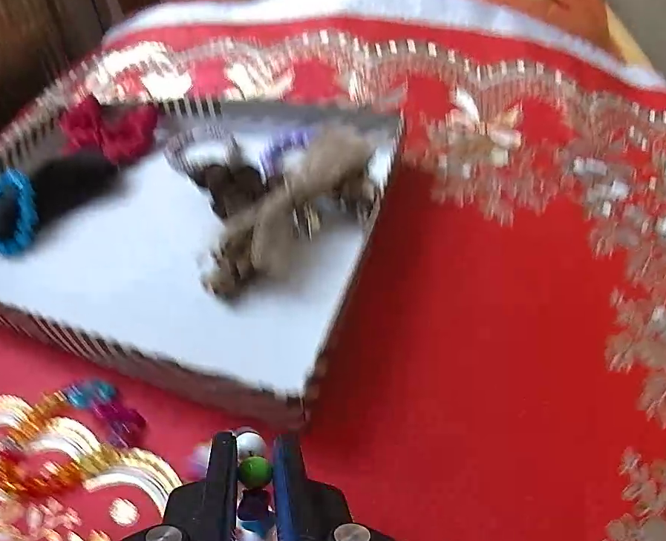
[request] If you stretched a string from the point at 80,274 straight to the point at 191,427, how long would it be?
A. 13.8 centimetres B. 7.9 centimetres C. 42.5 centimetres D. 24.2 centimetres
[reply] A.
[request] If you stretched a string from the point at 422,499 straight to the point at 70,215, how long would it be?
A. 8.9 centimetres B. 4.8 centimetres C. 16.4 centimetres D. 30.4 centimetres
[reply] D.
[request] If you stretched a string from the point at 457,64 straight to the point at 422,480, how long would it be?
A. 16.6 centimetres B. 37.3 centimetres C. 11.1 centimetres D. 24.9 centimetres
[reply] B.
